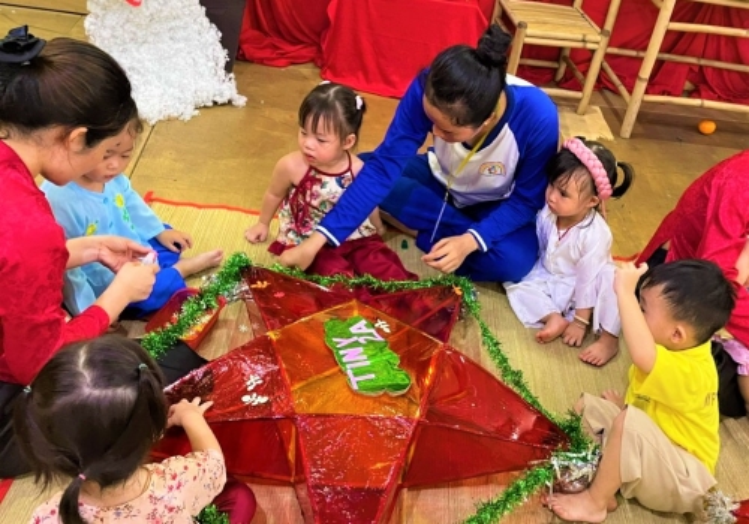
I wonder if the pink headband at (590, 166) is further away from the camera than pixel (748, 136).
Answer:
No
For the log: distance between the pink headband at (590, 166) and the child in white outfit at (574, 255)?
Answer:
About 0.24 m
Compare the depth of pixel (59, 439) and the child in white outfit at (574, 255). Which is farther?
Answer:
The child in white outfit at (574, 255)
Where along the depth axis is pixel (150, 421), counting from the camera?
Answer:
About 1.75 m
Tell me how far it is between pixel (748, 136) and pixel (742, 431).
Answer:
About 1.67 m
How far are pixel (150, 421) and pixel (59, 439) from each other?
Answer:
About 0.15 m
